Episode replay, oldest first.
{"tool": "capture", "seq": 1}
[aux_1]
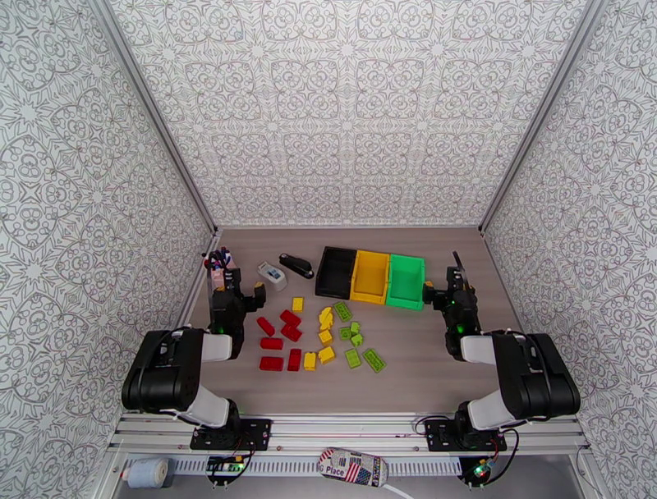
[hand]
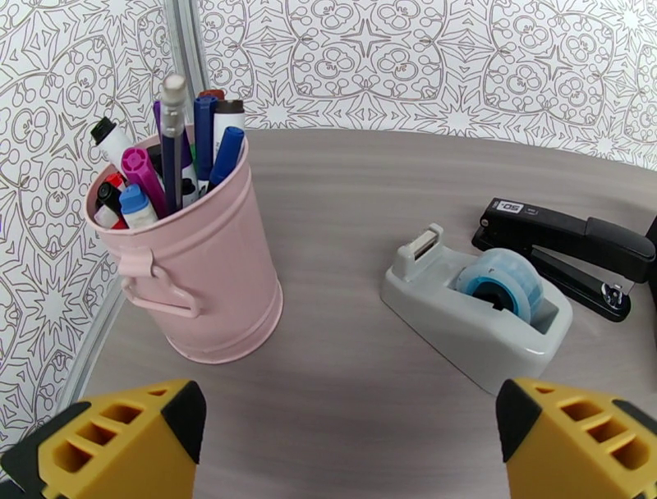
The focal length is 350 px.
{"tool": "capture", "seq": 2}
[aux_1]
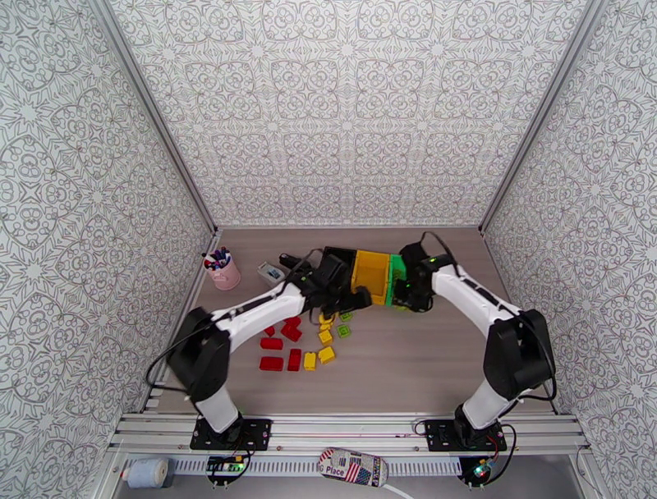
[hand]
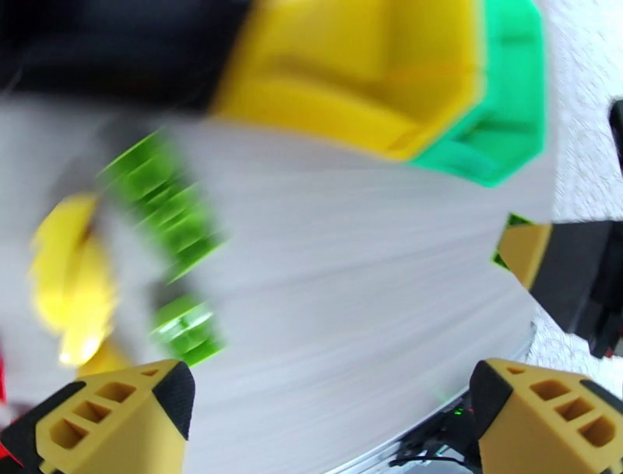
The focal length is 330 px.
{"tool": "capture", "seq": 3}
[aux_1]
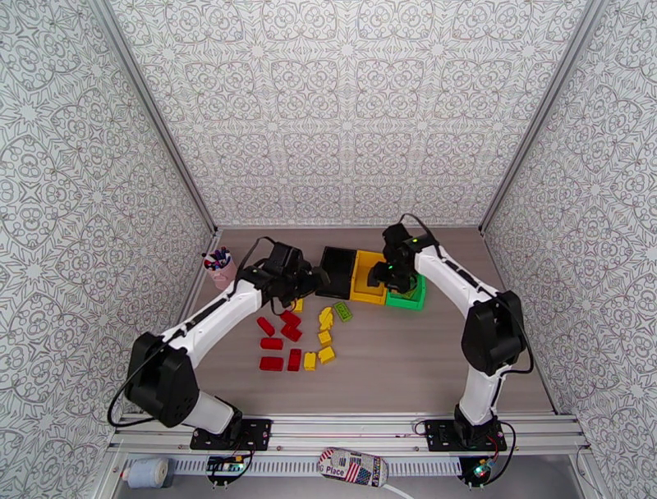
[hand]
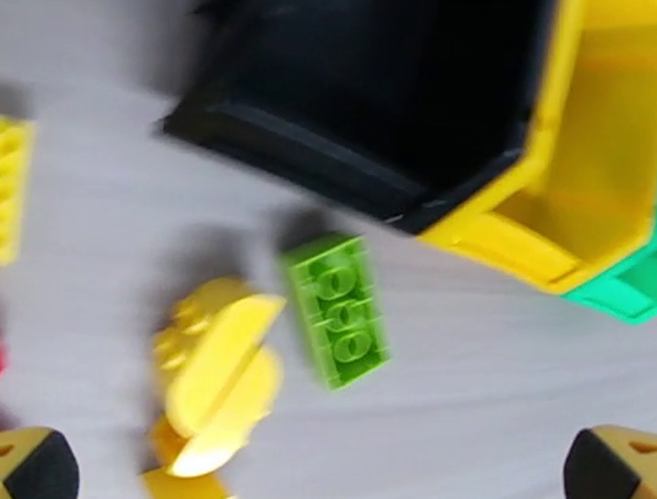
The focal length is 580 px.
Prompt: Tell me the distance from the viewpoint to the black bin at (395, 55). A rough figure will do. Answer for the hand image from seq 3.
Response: Roughly 10 inches.

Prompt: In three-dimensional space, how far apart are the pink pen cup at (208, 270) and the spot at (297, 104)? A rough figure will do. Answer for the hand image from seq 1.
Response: That's roughly 13 inches.

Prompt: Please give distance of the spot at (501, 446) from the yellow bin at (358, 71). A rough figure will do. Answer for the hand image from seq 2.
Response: Approximately 8 inches.

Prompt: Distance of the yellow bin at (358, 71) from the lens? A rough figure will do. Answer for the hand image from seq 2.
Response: The depth is 8 inches.

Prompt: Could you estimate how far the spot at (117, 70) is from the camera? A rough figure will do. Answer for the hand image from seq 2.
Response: I'd say 4 inches.

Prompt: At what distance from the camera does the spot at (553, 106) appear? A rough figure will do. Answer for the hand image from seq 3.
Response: Looks like 8 inches.

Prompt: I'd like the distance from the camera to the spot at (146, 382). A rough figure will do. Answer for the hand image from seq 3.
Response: 9 inches or so.

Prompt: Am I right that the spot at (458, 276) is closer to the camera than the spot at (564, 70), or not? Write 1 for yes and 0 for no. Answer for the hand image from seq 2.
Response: 1

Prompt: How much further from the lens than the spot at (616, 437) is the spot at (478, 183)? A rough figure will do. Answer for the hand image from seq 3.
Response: That's about 5 inches.

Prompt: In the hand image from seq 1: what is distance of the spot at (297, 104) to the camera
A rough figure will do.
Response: The depth is 17 inches.

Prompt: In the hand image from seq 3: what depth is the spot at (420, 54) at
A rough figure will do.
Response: Depth: 10 inches.

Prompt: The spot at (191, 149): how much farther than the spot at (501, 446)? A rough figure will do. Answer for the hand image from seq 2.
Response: My estimate is 4 inches.

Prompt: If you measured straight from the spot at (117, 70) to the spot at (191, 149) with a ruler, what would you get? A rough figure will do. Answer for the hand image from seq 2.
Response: Somewhere around 3 inches.

